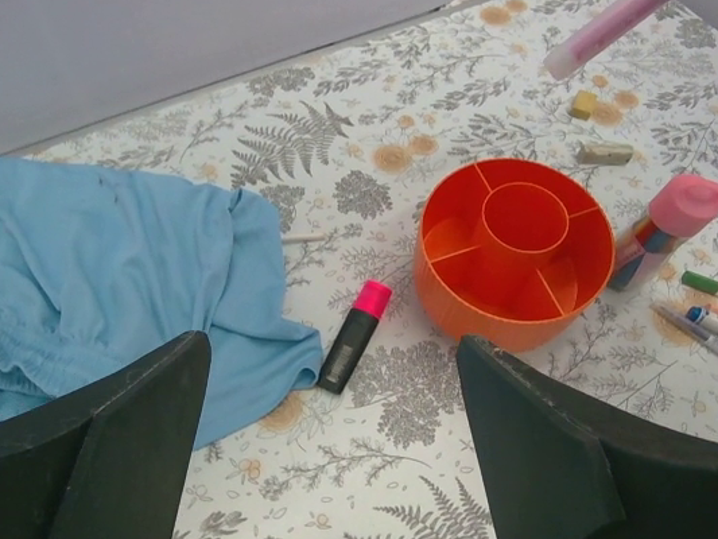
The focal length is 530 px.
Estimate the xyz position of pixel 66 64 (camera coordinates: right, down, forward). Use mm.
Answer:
(-300, -211, 530)

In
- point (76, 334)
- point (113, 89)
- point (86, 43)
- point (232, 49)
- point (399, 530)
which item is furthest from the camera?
point (232, 49)

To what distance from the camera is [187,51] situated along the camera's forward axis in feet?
1.938

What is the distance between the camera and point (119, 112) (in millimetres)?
597

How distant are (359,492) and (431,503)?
2.19 inches

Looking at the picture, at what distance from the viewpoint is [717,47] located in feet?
2.284

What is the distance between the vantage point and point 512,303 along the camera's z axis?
445 millimetres

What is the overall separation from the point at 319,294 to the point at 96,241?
209mm

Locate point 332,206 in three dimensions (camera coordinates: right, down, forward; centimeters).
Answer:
(-2.7, -6.3, 53.3)

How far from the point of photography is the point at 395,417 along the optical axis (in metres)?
0.429

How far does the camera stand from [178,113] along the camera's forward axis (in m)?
0.586

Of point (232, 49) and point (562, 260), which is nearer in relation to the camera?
point (562, 260)

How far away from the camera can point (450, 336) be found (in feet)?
1.532

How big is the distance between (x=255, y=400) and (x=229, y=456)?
0.046 meters

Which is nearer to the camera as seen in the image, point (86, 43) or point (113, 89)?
point (86, 43)

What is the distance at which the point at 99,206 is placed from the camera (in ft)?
1.631

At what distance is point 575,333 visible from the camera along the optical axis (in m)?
0.479

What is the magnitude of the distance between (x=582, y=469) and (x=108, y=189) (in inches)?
20.64

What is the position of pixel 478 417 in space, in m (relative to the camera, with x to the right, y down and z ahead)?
(0.029, 0.036, 0.129)

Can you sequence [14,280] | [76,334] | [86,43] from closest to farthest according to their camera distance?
[76,334] → [14,280] → [86,43]

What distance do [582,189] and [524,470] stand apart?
1.250 feet

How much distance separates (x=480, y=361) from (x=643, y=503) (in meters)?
0.069
